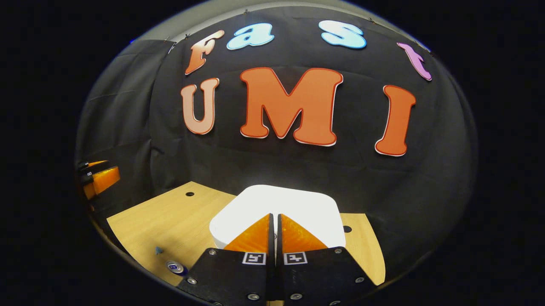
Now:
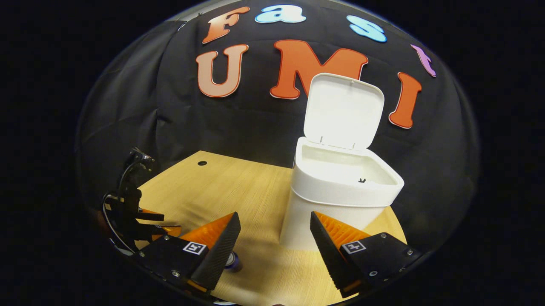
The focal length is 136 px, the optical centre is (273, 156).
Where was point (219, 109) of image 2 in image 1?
[201, 145]
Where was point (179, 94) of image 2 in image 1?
[169, 127]
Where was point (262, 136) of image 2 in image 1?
[240, 173]
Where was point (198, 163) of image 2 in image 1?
[186, 193]
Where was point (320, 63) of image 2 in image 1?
[286, 92]
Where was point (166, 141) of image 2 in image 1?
[160, 170]
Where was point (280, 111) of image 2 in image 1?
[252, 149]
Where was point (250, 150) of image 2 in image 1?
[231, 185]
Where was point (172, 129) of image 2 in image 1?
[164, 160]
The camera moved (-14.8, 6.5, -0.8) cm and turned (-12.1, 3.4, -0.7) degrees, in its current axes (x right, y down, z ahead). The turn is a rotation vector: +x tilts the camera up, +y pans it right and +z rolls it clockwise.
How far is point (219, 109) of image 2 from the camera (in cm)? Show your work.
Same point in image 1: (201, 145)
Lens distortion: too large to triangulate
Depth ≈ 61.4 cm
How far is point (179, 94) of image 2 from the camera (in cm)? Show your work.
Same point in image 1: (169, 127)
Lens distortion: too large to triangulate
Depth ≈ 58.3 cm
